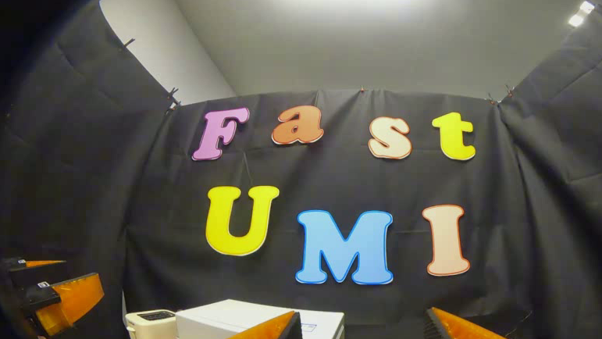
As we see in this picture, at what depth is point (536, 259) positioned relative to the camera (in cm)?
52.1

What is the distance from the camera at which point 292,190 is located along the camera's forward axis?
0.969m

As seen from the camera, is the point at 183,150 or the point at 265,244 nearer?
the point at 265,244

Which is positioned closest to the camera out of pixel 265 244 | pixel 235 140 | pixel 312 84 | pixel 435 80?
pixel 265 244

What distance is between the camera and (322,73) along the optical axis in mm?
2594

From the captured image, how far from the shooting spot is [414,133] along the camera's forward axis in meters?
0.997

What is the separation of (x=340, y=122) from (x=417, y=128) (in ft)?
1.131

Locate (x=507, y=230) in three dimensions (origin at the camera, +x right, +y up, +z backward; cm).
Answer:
(74.9, -22.8, -65.9)

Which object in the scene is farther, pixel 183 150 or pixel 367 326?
pixel 183 150

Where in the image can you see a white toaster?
(149,330)

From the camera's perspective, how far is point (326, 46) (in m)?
2.255

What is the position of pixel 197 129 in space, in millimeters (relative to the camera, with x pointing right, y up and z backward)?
(-563, 259, -1267)

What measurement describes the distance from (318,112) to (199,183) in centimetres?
65.3

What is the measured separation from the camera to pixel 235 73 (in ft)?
8.860

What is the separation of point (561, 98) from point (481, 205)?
605mm

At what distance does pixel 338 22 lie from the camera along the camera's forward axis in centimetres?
196.7

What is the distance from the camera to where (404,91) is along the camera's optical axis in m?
1.138

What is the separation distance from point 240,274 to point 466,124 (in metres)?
1.206
